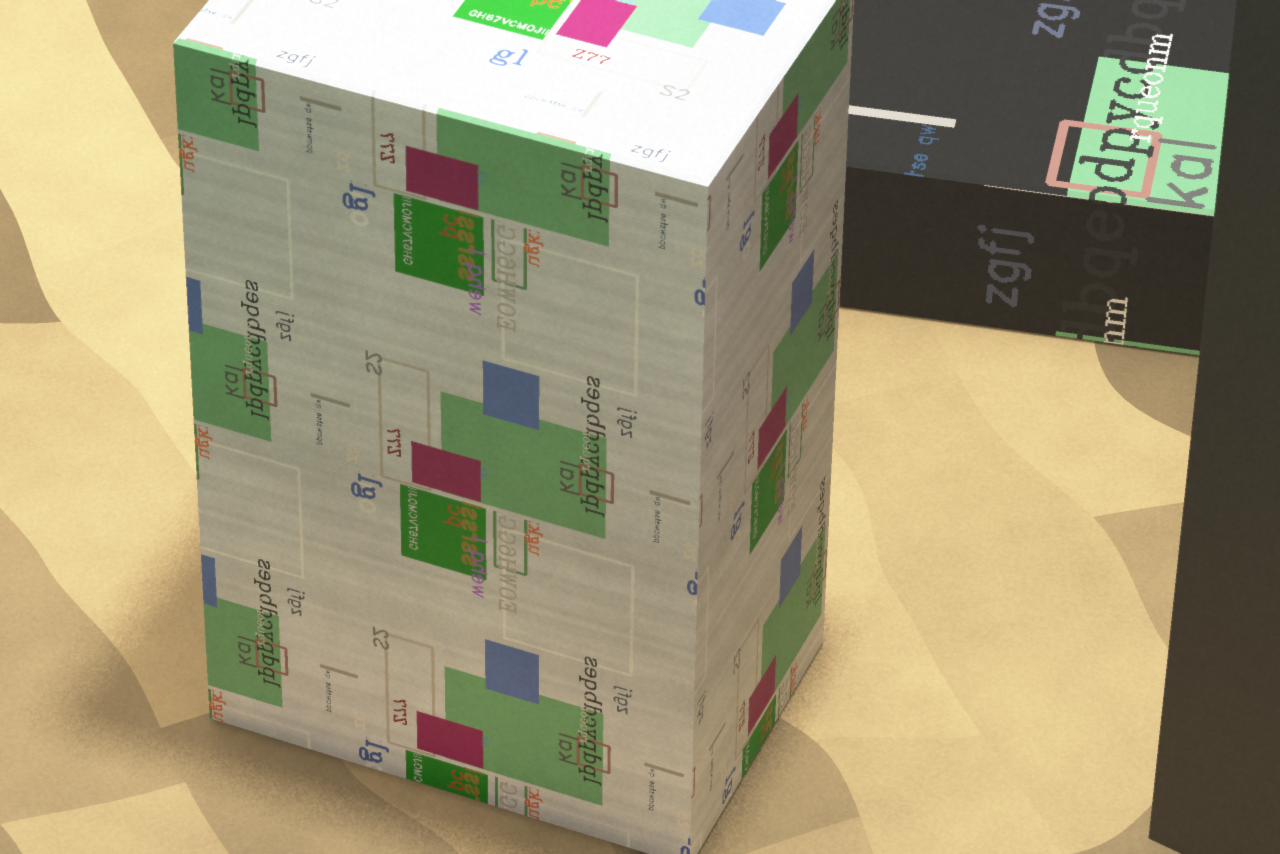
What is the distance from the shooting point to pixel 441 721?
938 mm

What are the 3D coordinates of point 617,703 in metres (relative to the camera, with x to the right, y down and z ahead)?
(-0.004, 0.048, 0.917)

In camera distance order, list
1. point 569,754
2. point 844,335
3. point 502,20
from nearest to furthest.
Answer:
point 502,20 < point 569,754 < point 844,335

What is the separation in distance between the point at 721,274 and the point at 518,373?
0.141 feet

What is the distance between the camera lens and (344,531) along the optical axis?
91.8cm

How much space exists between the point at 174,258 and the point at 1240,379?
279 millimetres

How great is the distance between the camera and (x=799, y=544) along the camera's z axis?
0.946 metres

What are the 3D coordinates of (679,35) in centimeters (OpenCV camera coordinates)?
(0.7, -6.5, 86.6)

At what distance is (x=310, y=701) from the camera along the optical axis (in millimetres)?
948

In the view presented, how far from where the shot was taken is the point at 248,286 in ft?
2.924

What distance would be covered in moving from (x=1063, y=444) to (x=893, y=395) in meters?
0.036

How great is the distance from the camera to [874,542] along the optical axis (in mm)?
1003

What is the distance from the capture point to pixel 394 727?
944mm

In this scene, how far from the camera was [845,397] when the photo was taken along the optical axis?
103.6cm

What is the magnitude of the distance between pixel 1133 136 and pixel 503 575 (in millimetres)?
198

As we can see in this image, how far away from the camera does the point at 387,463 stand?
904 mm

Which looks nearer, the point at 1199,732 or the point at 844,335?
the point at 1199,732

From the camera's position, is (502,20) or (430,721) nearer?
(502,20)

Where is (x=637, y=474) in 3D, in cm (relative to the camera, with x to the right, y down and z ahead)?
(0.0, 0.8, 88.1)

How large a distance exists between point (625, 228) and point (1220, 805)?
0.164 m

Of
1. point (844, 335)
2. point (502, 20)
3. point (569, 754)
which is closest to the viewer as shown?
point (502, 20)

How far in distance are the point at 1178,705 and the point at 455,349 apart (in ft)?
0.475
